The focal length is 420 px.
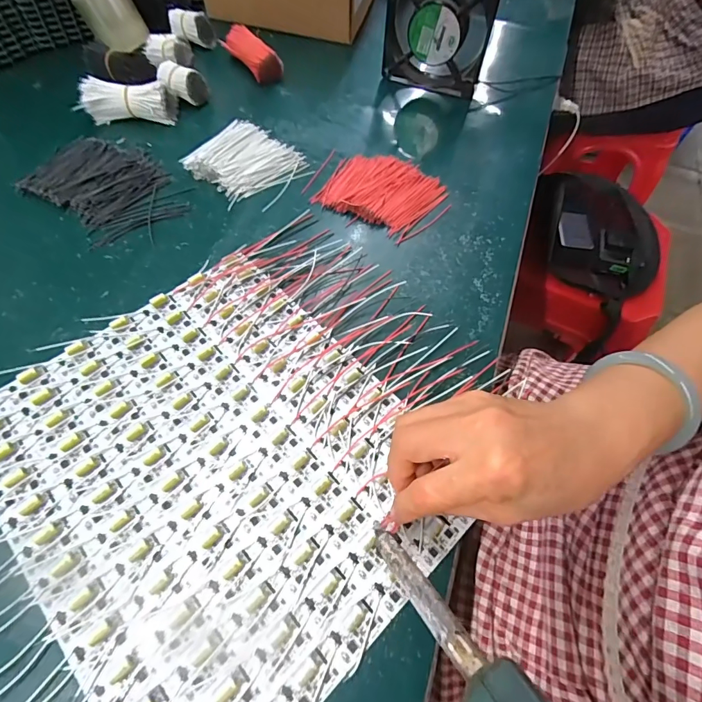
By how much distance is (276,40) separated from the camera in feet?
1.838

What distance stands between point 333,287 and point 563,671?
323mm

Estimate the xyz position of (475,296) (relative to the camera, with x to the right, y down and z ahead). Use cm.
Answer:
(10.8, -4.7, 36.3)

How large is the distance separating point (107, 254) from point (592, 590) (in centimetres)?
46.9

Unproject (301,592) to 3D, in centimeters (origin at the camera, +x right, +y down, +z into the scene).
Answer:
(-2.9, 14.2, 24.5)

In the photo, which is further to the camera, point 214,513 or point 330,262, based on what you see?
point 330,262

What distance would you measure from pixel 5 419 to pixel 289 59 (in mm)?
513

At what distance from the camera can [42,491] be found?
0.264 m

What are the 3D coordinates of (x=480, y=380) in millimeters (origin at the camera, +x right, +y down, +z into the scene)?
(99, 22, 317)

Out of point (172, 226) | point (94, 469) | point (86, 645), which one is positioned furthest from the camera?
point (172, 226)

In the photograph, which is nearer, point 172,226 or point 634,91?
point 172,226

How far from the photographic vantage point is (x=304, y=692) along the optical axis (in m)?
0.223

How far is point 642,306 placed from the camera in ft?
2.158

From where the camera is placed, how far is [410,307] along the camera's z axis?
354 mm

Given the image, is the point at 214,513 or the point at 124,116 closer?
the point at 214,513

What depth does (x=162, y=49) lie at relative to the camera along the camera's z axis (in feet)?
1.639

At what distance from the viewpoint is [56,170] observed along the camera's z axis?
40.6cm

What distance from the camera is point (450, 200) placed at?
0.425 metres

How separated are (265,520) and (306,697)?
9.3 cm

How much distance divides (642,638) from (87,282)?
47.7 centimetres

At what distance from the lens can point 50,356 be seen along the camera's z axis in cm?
31.2

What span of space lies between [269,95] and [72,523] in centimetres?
48.6

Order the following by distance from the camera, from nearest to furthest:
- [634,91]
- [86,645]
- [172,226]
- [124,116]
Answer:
[86,645] < [172,226] < [124,116] < [634,91]
